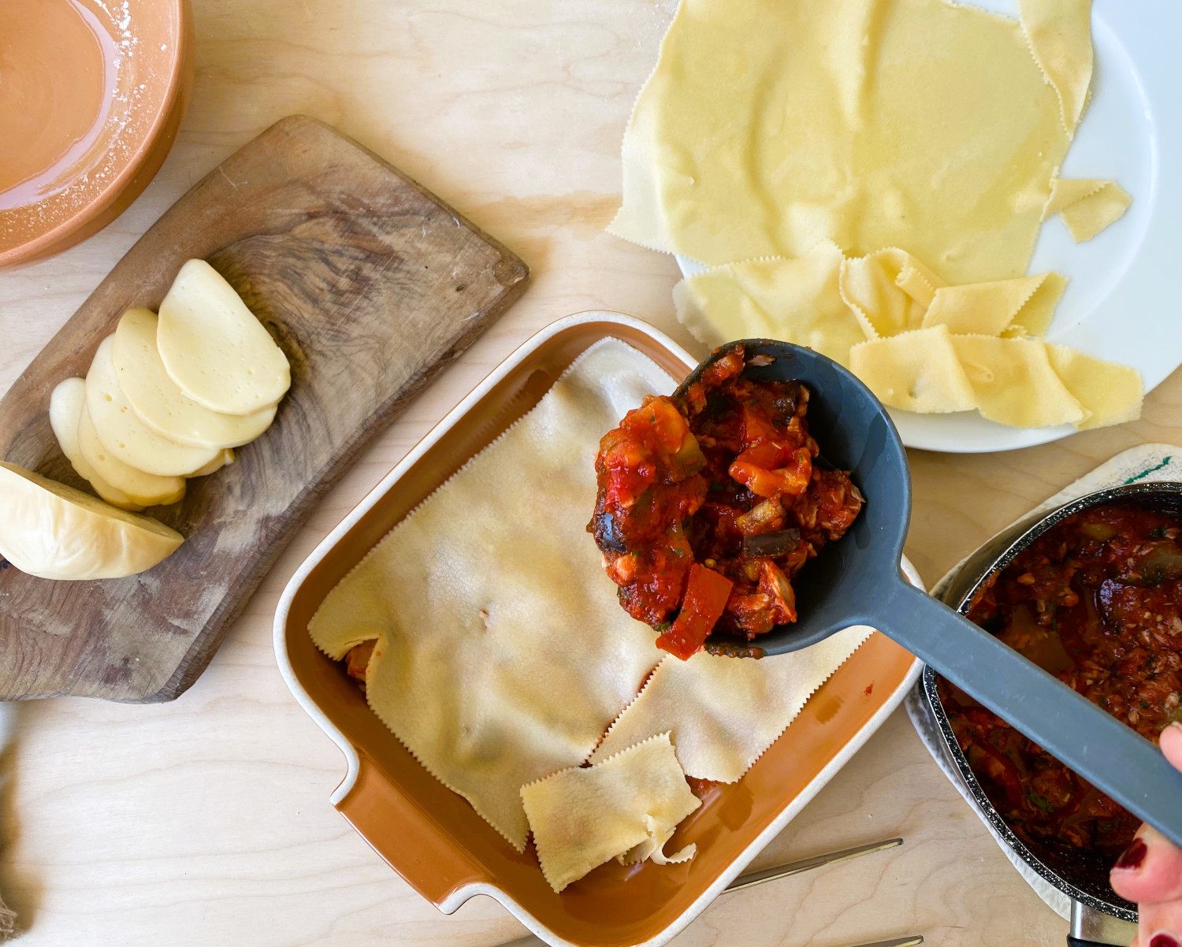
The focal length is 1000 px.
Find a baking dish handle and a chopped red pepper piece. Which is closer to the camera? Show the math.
Baking dish handle: at (408, 838), depth ≈ 49.7 cm
Chopped red pepper piece: at (696, 611), depth ≈ 42.2 cm
Depths: 42.2 < 49.7
Closer to the camera: chopped red pepper piece
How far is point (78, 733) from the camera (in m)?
0.597
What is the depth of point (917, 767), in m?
0.568
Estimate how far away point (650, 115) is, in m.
0.536
